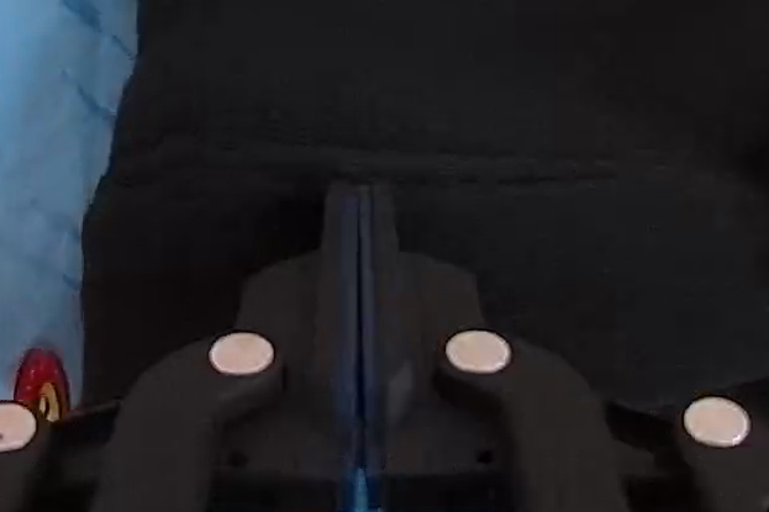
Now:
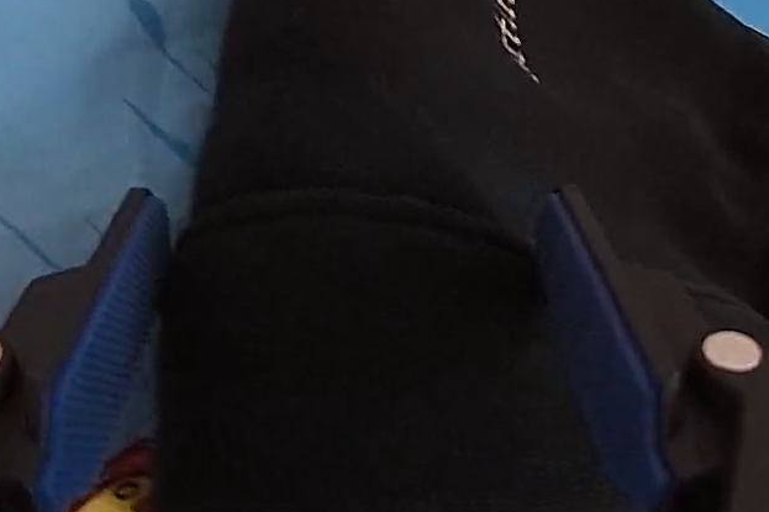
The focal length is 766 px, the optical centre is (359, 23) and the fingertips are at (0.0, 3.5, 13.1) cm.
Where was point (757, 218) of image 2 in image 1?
[756, 82]
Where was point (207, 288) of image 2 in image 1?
[113, 244]
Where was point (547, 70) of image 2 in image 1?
out of view
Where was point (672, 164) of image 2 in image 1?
[655, 39]
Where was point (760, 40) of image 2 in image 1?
out of view
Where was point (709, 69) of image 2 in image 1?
out of view
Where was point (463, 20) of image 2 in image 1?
out of view
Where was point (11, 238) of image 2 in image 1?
out of view
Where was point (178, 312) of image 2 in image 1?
[92, 268]
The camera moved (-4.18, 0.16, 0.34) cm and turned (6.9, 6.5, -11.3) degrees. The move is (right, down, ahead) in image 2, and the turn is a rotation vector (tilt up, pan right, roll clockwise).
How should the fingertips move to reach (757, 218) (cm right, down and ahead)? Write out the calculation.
In image 1: (756, 82)
Lens distortion: too large to triangulate
Estimated depth ≈ 21.5 cm
Right of the camera ≈ 12.7 cm
Down from the camera ≈ 6.2 cm
From the fingertips = (right, down, depth) - fingertips = (12.7, 6.2, 21.5) - (0.0, 3.5, 13.1) = (12.7, 2.7, 8.4) cm
Between the fingers? no
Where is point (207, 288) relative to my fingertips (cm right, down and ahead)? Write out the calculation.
In image 1: (113, 244)
Lens distortion: large, but it mostly cancels out here
Corrected for the turn = (113, 244) rotated by (-6.9, -6.5, 11.3) degrees = (-52, 294)
Shift in x = -52 - 207 = -259 px
Pixels from centre = -52 - 359 = -411 px
Depth = (focal length · move right - pixels from centre · move ahead) / shift = (766 · (-4.18) - (-411) · 0.34) / (-259) = (-3201.88 - (-139.74)) / (-259) = -3062.14 / (-259) = 11.8 cm
Right of the camera ≈ -2.5 cm
Down from the camera ≈ 4.3 cm
From the fingertips = (right, down, depth) - fingertips = (-2.5, 4.3, 11.8) - (0.0, 3.5, 13.1) = (-2.5, 0.8, -1.3) cm
Between the fingers? maybe
